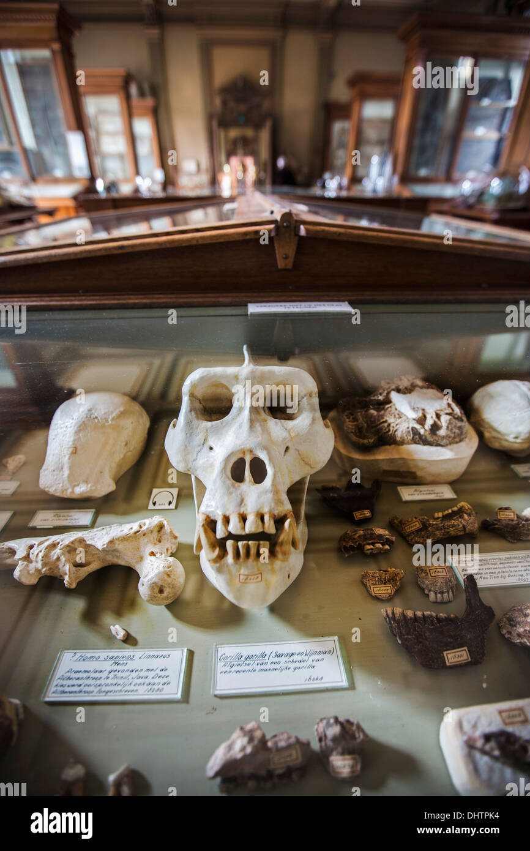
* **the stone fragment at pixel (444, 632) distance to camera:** 21 inches
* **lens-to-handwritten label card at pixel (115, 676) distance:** 20 inches
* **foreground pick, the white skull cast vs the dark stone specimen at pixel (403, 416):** The white skull cast
